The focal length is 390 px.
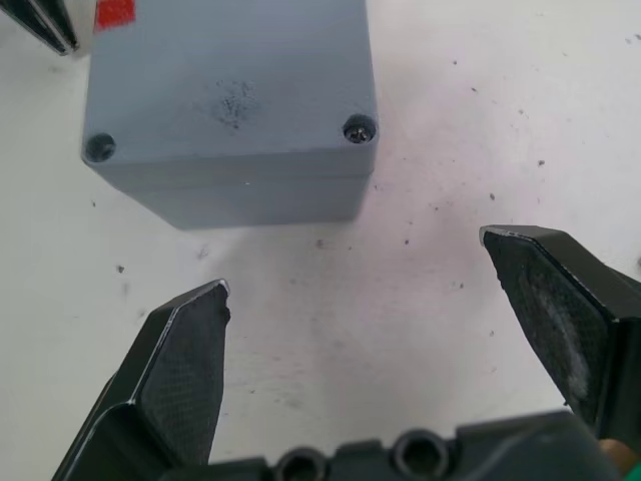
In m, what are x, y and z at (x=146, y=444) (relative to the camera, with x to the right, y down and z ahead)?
(-0.029, 0.034, 0.065)

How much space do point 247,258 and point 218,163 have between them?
48 mm

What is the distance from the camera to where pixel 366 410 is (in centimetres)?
12.4

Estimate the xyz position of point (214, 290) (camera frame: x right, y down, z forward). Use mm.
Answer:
(-27, 13, 100)

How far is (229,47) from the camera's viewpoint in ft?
0.307

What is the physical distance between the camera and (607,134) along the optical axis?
0.496 feet

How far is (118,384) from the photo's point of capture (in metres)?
0.064

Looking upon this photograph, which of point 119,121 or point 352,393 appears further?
point 352,393

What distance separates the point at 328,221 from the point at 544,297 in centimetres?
7.4

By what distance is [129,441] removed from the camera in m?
0.063

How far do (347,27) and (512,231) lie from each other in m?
0.063

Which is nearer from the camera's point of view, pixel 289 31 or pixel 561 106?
pixel 289 31

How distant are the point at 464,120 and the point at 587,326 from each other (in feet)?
0.335

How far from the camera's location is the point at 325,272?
13.2 centimetres

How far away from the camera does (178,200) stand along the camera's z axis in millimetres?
109

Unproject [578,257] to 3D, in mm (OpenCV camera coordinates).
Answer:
(49, 3, 73)

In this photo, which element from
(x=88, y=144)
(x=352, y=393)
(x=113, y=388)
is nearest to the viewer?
(x=113, y=388)

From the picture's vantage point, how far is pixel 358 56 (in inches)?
3.65

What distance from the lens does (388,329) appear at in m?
0.130

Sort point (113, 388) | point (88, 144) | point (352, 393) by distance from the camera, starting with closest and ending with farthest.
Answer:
point (113, 388), point (88, 144), point (352, 393)

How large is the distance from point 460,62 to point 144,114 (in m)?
0.122

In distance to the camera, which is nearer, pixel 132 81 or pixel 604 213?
pixel 132 81
